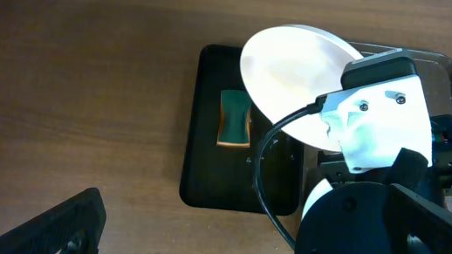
What is the projected distance from the fingertips to the sponge near 234,136 along the approach direction? Measure in m. A rough figure will do.
=> 0.33 m.
With respect to the gripper, is the sponge near 234,136 located on the left or on the right?
=> Left.
